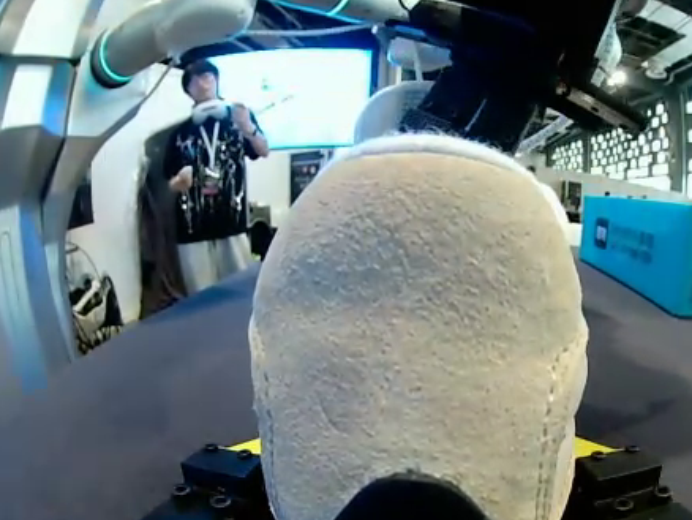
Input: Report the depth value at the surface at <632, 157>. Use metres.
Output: 4.536
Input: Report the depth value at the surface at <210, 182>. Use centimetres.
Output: 145.6
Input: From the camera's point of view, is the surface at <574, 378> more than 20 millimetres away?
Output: yes
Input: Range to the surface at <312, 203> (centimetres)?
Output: 6.7
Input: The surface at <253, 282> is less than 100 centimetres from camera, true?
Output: yes
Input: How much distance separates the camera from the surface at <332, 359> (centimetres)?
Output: 5.8
